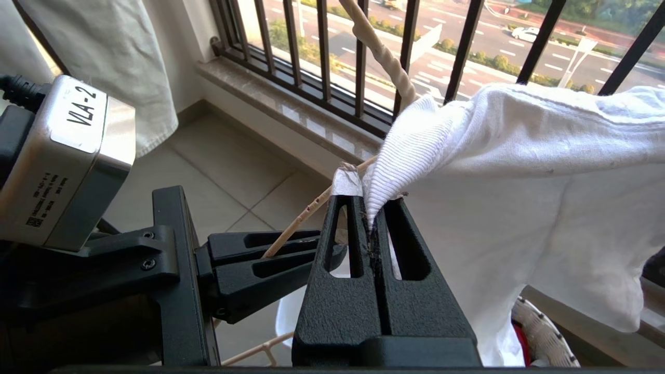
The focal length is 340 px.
Guess how far pixel 233,149 is from the lens. In m, please.

Roughly 1.44 meters.

Camera distance of pixel 283,192 (m)?

About 1.29 meters.

I want to know how far pixel 300,181 is from the camera. In m, please.

About 1.31 meters.

Depth reading at pixel 240,57 (m)?

1.29 meters or so.

